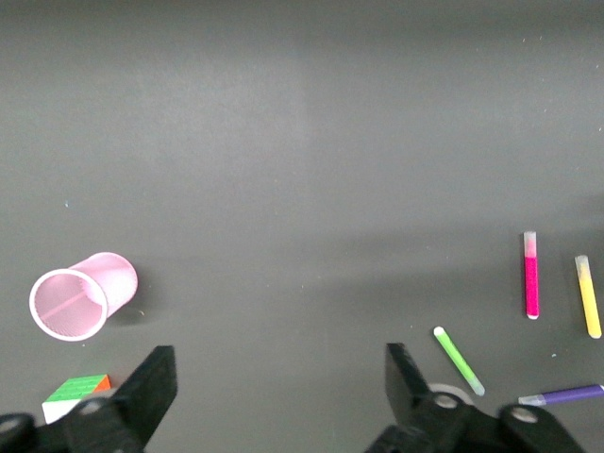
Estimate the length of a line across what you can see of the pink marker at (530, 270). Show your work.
True size ≈ 13.2 cm
Opposite edges: (530, 231), (532, 318)
Size in pixels = √((532 - 530)² + (318 - 231)²) = 87 px
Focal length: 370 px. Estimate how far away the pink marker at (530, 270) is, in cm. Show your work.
Distance = focal length · true size / size in pixels = 370 · 13.2 / 87 = 56.1 cm
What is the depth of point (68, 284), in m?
0.48
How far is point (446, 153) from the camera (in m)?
0.50
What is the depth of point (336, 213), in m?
0.51
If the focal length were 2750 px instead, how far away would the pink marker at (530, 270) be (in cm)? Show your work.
Distance = focal length · true size / size in pixels = 2750 · 13.2 / 87 = 417.2 cm
